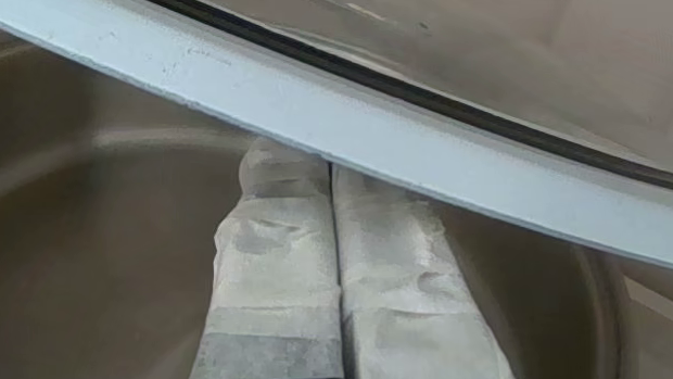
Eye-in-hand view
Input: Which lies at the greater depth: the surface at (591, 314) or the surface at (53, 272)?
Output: the surface at (53, 272)
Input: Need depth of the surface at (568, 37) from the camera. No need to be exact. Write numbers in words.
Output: sixteen inches
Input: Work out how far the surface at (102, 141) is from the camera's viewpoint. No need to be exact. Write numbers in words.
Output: sixteen inches
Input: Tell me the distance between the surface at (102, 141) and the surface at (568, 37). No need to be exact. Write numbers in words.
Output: eleven inches
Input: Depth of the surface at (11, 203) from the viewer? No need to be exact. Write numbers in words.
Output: fourteen inches
